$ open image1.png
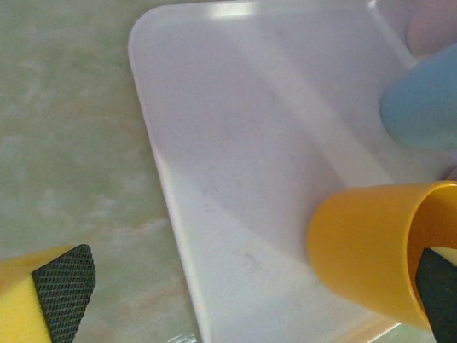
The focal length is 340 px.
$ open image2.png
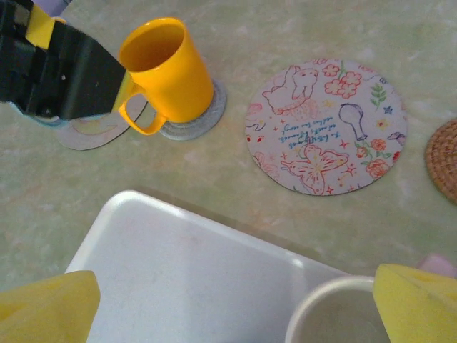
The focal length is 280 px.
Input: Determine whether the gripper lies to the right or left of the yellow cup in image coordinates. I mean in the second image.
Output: right
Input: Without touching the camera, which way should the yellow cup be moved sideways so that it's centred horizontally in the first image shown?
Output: left
